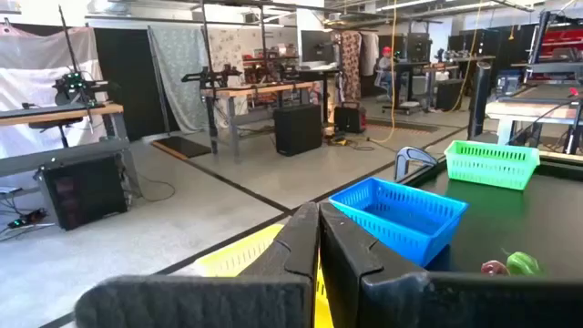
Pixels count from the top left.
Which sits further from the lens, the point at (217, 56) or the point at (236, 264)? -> point at (217, 56)
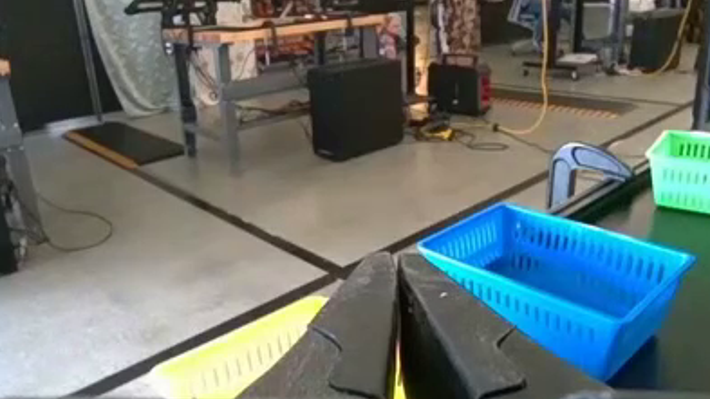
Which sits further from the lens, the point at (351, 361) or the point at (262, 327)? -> point at (262, 327)
